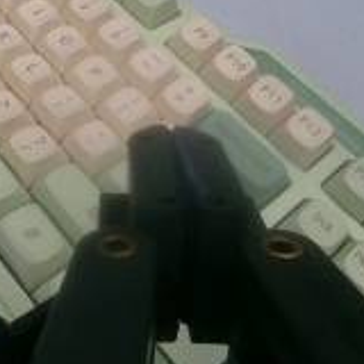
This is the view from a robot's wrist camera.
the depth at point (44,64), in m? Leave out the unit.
0.176

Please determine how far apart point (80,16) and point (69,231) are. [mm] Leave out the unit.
91

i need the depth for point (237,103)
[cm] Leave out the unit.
19.0

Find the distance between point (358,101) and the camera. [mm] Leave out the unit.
264

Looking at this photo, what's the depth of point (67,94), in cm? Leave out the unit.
17.2

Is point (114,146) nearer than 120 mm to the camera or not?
no

